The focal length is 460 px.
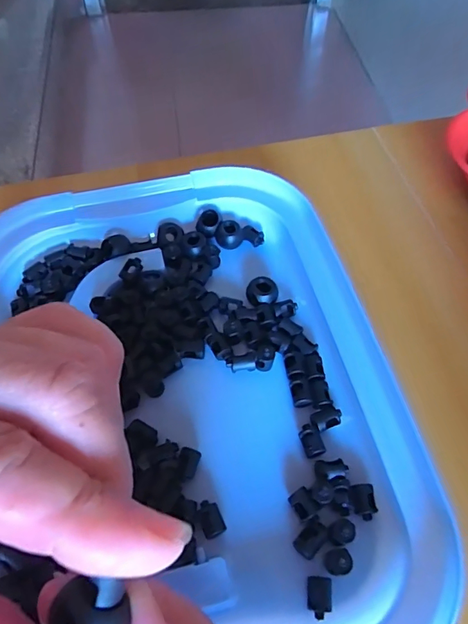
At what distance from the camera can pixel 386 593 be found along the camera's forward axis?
0.612 ft

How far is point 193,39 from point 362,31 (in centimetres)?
55.2

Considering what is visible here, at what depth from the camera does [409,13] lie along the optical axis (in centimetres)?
142.2

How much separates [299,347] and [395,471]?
7.6cm

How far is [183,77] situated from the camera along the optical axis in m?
1.585

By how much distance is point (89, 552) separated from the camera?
91 millimetres

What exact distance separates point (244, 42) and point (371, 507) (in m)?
1.639

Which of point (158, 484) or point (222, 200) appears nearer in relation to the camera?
point (158, 484)

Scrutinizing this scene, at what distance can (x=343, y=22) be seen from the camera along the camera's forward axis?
1.519 meters

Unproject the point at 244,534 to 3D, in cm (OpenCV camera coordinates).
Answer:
(0.5, 9.8, 20.3)

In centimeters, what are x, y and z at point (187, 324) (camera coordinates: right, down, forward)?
(-2.5, 0.7, 25.1)

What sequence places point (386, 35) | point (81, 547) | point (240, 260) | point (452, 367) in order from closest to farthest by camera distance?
point (81, 547) < point (452, 367) < point (240, 260) < point (386, 35)

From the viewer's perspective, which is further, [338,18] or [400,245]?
[338,18]

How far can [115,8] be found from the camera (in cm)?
144.1

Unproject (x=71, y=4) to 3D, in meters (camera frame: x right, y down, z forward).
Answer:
(-0.489, -0.922, 1.388)

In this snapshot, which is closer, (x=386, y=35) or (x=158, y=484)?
(x=158, y=484)

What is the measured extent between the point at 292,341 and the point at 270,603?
0.391ft

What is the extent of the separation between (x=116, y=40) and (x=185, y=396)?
1602 mm

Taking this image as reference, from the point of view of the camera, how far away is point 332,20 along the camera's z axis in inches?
59.92

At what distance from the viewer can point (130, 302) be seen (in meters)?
0.256

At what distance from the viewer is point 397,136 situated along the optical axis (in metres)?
0.352

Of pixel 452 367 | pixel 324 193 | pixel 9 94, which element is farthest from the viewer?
pixel 9 94

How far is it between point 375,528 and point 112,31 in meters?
1.674
